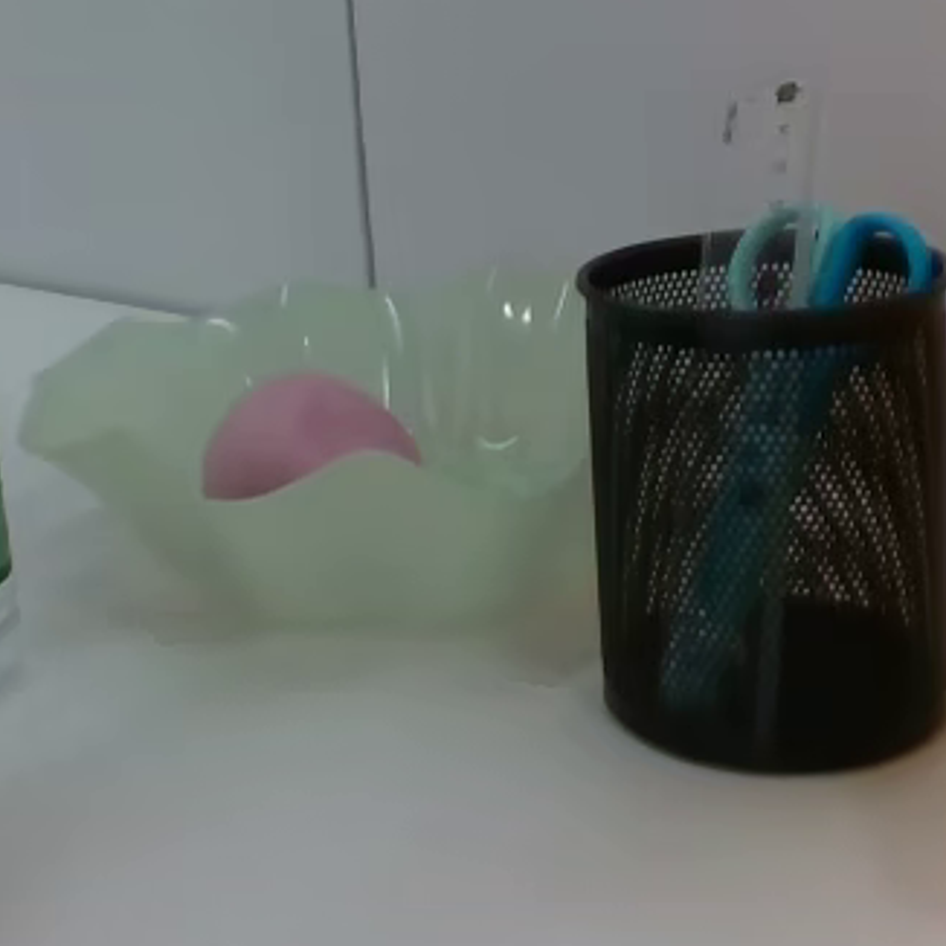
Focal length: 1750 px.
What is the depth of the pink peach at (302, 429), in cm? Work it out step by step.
Actual size: about 5.2 cm
Edge pixels: (207, 450), (386, 412)
Size in the image = sqrt((386 - 207)^2 + (450 - 412)^2) = 183 px
Depth = focal length * actual size / size in the image = 1750 * 5.2 / 183 = 49.7 cm
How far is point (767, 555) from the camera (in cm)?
37.4
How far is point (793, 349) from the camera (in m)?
0.36
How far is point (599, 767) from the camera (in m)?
0.39
